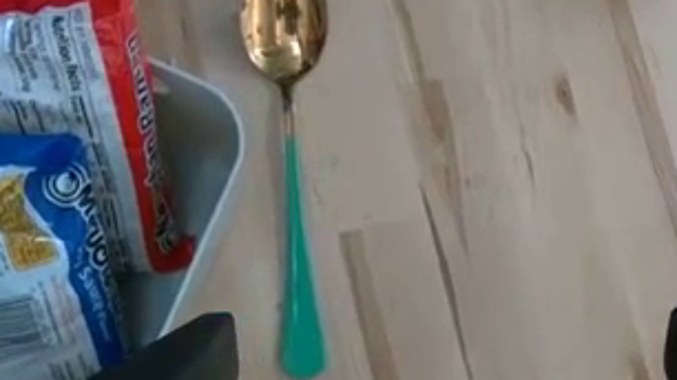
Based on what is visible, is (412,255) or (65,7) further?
(412,255)

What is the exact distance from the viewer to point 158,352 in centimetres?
9.1

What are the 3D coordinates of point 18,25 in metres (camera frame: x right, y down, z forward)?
(-0.100, -0.052, 0.239)

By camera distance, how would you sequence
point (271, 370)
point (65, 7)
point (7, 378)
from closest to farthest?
point (65, 7) → point (7, 378) → point (271, 370)

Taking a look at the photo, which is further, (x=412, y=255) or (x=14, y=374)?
(x=412, y=255)

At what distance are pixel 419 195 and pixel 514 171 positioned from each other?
4.9 centimetres

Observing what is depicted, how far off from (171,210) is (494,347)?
160mm

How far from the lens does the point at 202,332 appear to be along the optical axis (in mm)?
98

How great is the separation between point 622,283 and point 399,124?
0.442 feet

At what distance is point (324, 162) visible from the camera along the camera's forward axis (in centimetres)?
34.7

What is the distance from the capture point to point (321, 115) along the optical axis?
1.153 feet

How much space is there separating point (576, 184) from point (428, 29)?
0.107m

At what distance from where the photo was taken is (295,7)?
335 mm

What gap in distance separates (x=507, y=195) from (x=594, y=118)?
0.202 ft

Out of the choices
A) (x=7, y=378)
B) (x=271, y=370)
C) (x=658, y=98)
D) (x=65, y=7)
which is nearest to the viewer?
(x=65, y=7)

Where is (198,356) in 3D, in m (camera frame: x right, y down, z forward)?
(-0.017, 0.021, 0.091)

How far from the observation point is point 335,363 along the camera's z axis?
330mm

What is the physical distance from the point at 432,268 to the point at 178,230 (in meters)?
0.117

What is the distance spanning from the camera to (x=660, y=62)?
36.5cm

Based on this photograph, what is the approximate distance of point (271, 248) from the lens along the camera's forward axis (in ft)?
1.111

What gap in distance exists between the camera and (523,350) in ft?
1.100

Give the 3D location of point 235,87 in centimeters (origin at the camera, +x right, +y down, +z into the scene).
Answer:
(-4.8, -4.8, 35.2)
